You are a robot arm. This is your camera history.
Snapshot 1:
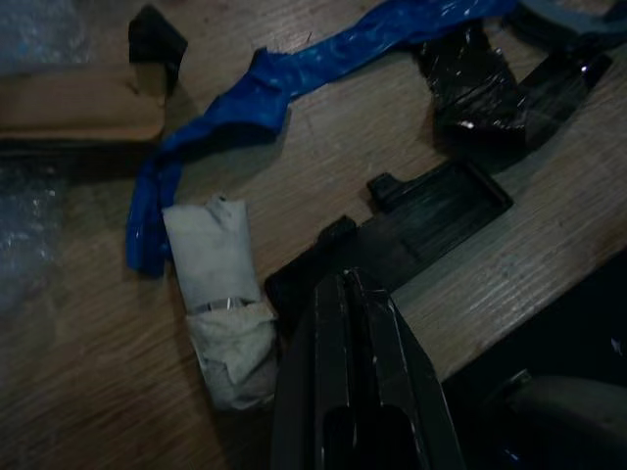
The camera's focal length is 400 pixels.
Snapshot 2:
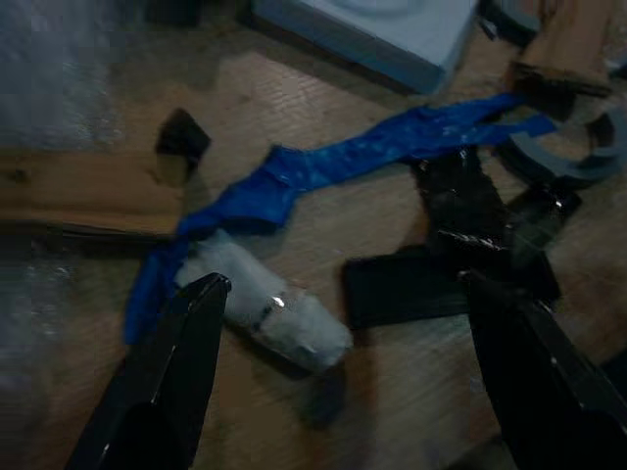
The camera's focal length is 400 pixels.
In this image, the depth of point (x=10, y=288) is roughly 13.5 centimeters.
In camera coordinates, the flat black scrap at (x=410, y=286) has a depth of 15.7 centimeters.
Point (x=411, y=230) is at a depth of 16.9 centimeters.
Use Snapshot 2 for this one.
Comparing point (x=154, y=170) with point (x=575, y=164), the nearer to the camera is point (x=154, y=170).
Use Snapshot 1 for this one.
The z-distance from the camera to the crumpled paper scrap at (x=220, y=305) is 11.3 centimeters.
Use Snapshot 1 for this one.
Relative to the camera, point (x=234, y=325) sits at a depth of 10.9 centimeters.
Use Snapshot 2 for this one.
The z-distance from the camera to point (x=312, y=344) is 13.0 centimeters.
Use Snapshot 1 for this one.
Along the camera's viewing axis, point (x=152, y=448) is 11.5 centimeters out.
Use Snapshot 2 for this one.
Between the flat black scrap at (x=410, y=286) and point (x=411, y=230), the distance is 2.5 centimeters.
